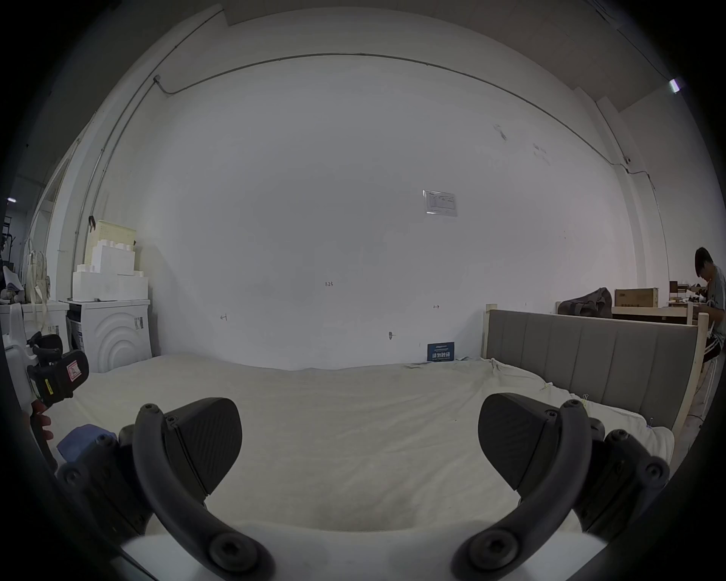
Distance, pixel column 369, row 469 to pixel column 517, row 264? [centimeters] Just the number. 149.8
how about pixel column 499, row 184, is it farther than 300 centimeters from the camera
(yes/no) No.
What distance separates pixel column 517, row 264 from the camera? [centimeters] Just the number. 124.8
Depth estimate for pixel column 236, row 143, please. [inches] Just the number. 43.2
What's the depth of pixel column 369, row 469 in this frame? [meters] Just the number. 0.374
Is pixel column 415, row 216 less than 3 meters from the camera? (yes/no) Yes.
